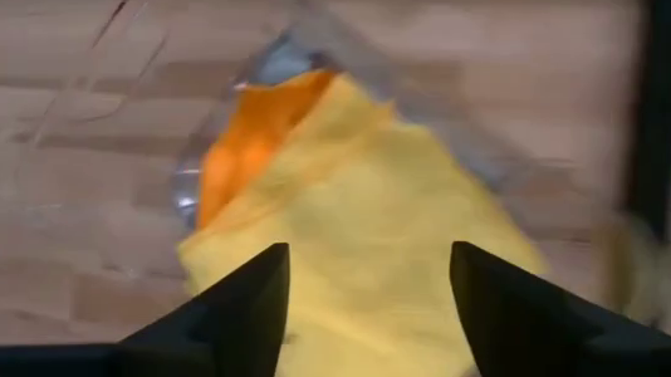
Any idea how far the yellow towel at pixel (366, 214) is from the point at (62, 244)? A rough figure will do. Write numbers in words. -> Twenty-five centimetres
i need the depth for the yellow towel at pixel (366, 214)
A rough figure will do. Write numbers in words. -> Twenty-three centimetres
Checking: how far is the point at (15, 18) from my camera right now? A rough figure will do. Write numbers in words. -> Thirty-three centimetres
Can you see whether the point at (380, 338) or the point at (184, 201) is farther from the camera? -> The point at (184, 201)
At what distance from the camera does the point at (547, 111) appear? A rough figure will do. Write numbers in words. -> Twenty-six centimetres
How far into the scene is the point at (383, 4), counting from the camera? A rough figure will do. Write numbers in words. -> Twenty-eight centimetres
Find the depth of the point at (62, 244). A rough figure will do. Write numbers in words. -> Thirty-two centimetres
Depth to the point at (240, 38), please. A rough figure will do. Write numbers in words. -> Twenty-nine centimetres
